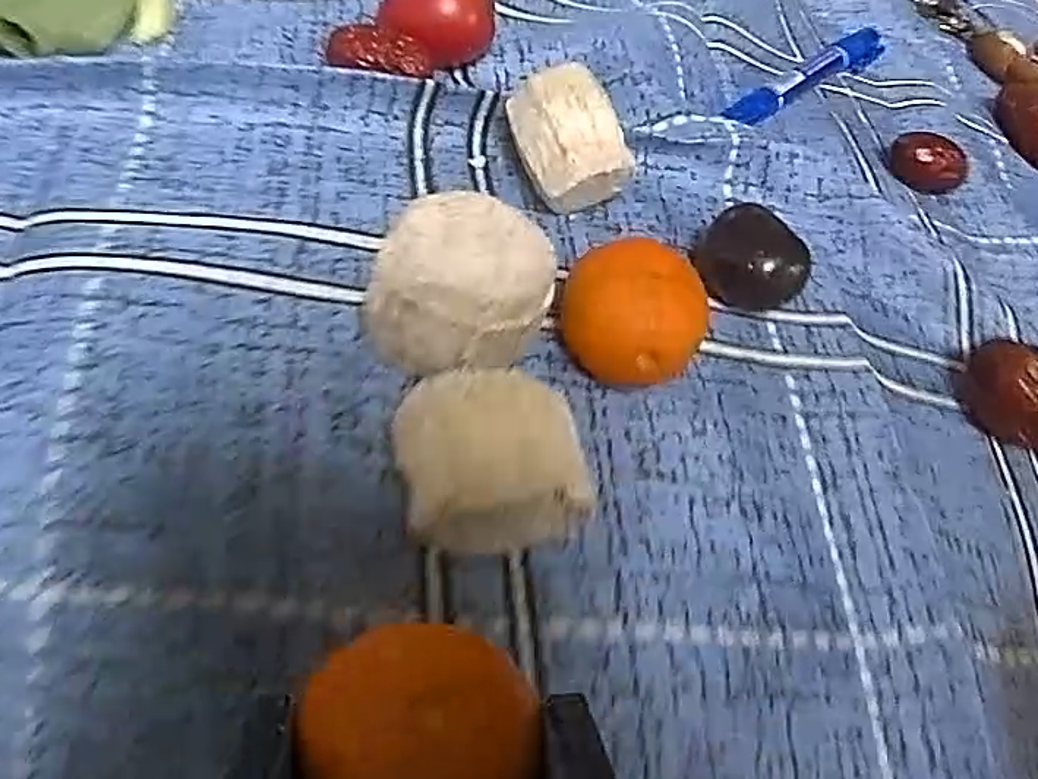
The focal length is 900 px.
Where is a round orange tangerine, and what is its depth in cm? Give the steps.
Location: (419, 746)
Opposite edges: (295, 745), (540, 745)
Size in the image = 540 − 295 = 245 px
Real size ≈ 3.1 cm
Distance from the camera = focal length × real size / size in the image = 900 × 3.1 / 245 = 11.4 cm
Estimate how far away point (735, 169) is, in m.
0.229
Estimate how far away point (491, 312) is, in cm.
16.2
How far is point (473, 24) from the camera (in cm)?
22.4
